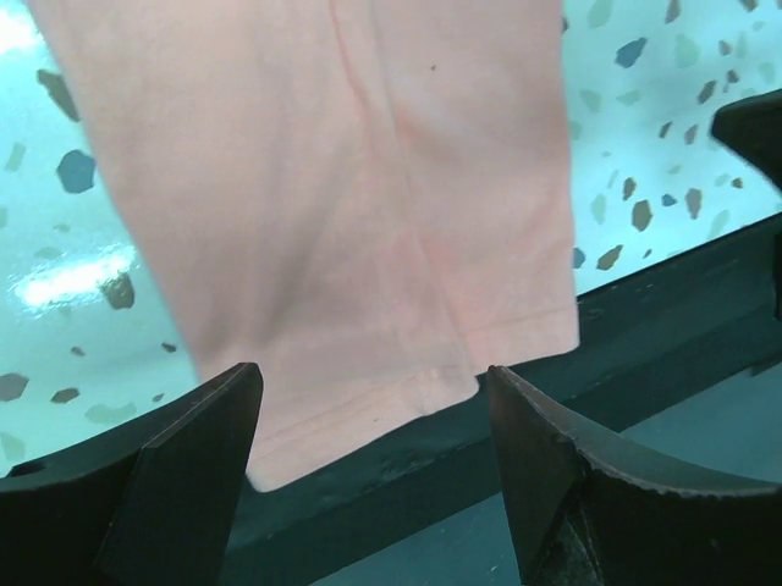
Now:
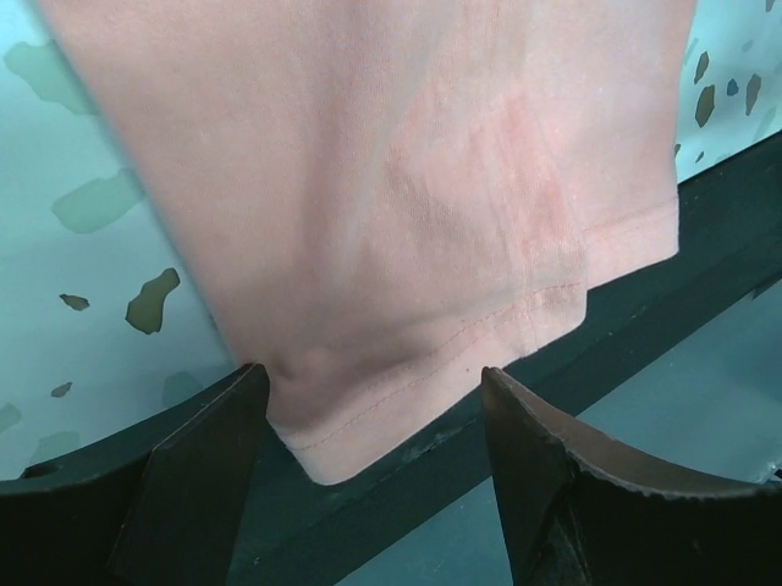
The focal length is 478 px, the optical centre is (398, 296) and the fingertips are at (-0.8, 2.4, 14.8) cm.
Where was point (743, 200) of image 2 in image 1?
[709, 287]
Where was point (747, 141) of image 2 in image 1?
[700, 238]
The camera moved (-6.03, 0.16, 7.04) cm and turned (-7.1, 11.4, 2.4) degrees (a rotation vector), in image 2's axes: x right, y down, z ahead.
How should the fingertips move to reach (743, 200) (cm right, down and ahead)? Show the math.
In image 1: (709, 287)
Lens distortion: small
Without the rotation = (709, 287) rotated by (7.1, -11.4, -2.4) degrees = (588, 221)
Shift in x = 588 - 743 = -155 px
Pixels from centre = 588 - 398 = 190 px
Depth = (focal length · move right - pixels from centre · move ahead) / shift = (478 · (-6.03) - 190 · 7.04) / (-155) = (-2882.34 - 1337.6) / (-155) = -4219.94 / (-155) = 27.2 cm
Right of the camera ≈ 19.9 cm
Down from the camera ≈ -5.6 cm
Offset = (right, down, depth) - fingertips = (19.9, -5.6, 27.2) - (-0.8, 2.4, 14.8) = (20.7, -8.0, 12.4) cm
Between the fingers? no
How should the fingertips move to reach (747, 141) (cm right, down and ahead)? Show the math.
In image 1: (700, 238)
Lens distortion: small
Without the rotation = (700, 238) rotated by (7.1, -11.4, -2.4) degrees = (582, 175)
Shift in x = 582 - 747 = -165 px
Pixels from centre = 582 - 398 = 184 px
Depth = (focal length · move right - pixels from centre · move ahead) / shift = (478 · (-6.03) - 184 · 7.04) / (-165) = (-2882.34 - 1295.36) / (-165) = -4177.7 / (-165) = 25.3 cm
Right of the camera ≈ 18.7 cm
Down from the camera ≈ -8.4 cm
Offset = (right, down, depth) - fingertips = (18.7, -8.4, 25.3) - (-0.8, 2.4, 14.8) = (19.5, -10.8, 10.5) cm
Between the fingers? no
